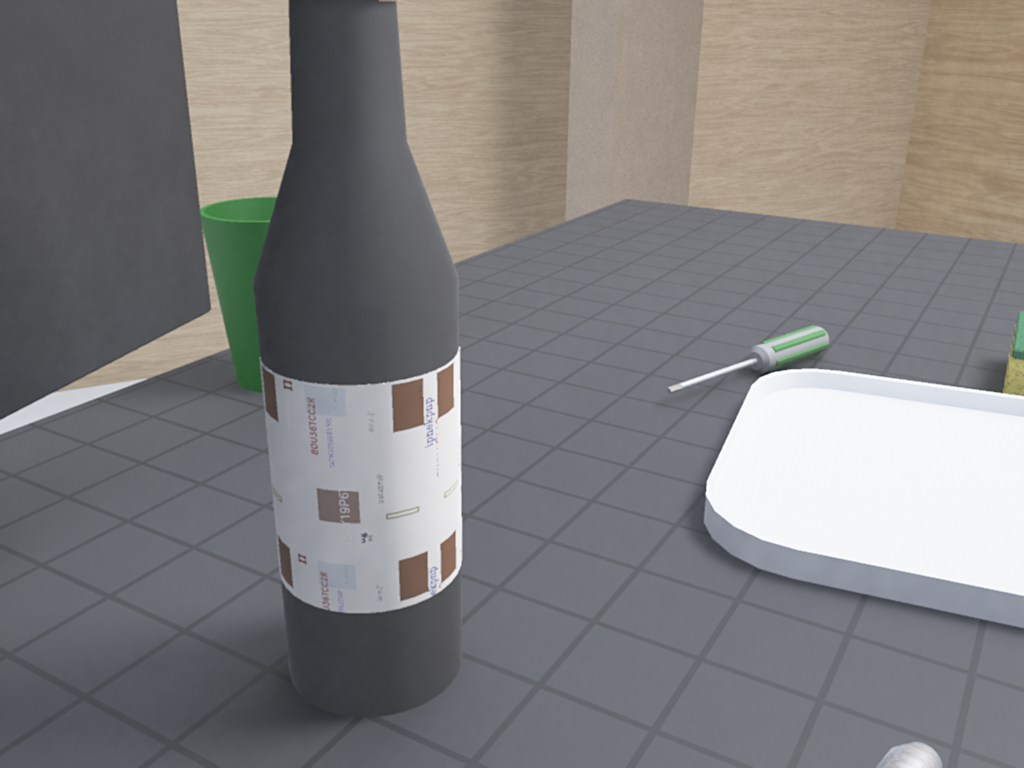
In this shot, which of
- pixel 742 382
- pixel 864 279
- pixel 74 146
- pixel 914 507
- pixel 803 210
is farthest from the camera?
pixel 803 210

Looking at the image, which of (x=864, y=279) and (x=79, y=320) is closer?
(x=79, y=320)

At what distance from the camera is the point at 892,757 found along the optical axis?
26.9 centimetres

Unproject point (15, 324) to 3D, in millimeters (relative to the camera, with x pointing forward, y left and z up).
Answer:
(276, 145, 17)

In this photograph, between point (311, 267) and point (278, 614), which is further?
point (278, 614)

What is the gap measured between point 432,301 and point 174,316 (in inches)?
5.32

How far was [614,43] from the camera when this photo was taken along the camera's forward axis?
2.259m

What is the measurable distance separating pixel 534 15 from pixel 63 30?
278.2 centimetres

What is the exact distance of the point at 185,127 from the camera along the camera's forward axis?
0.346 m

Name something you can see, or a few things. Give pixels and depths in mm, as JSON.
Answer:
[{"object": "screwdriver", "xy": [773, 354], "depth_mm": 586}]

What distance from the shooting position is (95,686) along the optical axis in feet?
1.037

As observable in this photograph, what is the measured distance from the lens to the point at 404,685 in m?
0.303

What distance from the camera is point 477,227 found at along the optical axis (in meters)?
3.014

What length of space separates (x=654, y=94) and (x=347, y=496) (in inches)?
94.99

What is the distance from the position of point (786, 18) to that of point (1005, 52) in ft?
2.644

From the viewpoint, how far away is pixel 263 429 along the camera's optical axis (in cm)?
50.9

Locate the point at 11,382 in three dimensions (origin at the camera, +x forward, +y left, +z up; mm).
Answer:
(277, 147, 0)

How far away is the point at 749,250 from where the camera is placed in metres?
0.901
